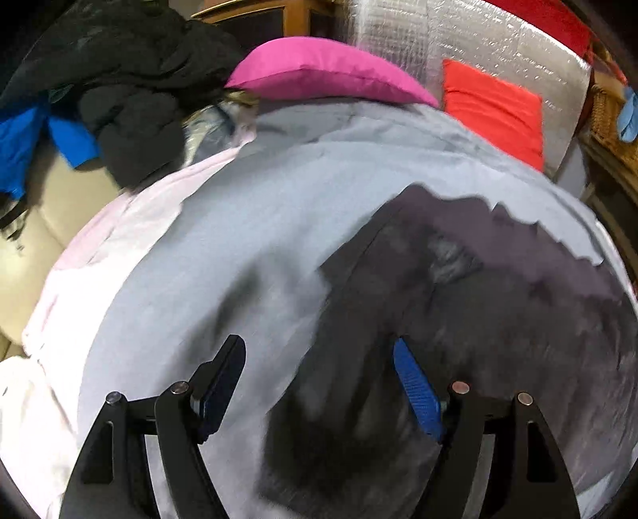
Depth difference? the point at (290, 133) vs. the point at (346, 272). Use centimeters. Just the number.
28.7
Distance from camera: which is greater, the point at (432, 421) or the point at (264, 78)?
point at (264, 78)
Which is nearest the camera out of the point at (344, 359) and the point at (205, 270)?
point at (344, 359)
